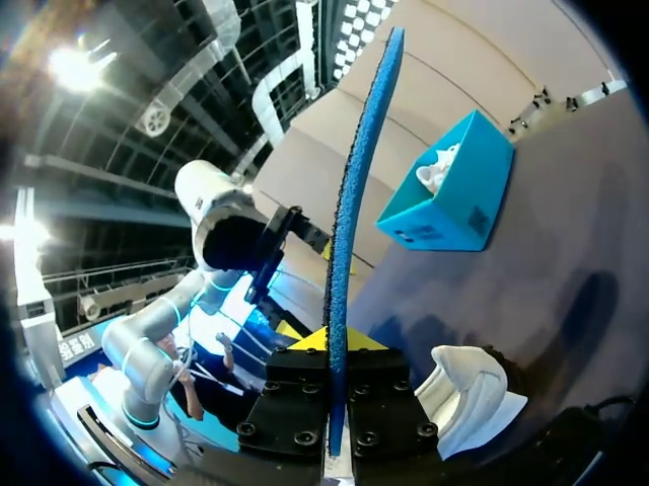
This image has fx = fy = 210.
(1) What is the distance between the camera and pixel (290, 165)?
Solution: Around 179.0 centimeters.
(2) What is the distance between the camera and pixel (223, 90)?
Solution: Around 293.7 centimeters.
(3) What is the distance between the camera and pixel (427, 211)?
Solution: Around 35.4 centimeters.
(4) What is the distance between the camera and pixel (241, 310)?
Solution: Around 167.6 centimeters.
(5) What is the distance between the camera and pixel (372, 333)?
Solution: Around 54.5 centimeters.
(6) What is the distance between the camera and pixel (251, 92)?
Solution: Around 342.8 centimeters.
